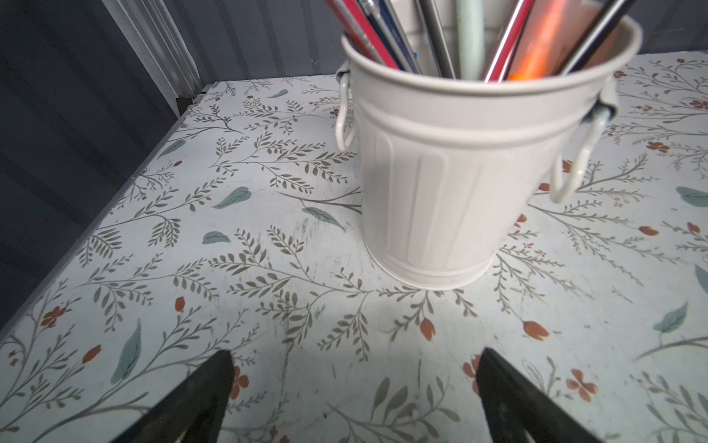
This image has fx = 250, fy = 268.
So how far away from us is the spot at pixel [368, 199] in this picture in millimetres? Leave out the unit.

128

Depth reading at the spot at pixel [233, 179] in millimetres? Leave out the unit.

225

Relative to the spot at pixel [517, 204], how far back does the spot at pixel [129, 209] sit in millimetres? Leave out the unit.

111

How far is the spot at pixel [140, 304] from me, looking through this camera in millimetres? Leave out the unit.

162

camera to the spot at pixel [519, 69] distance pls
In millimetres, please. Leave out the unit.

101

Please tell me the depth of the spot at pixel [524, 225] as seen from the camera. In millimetres, please. Leave out the unit.

172

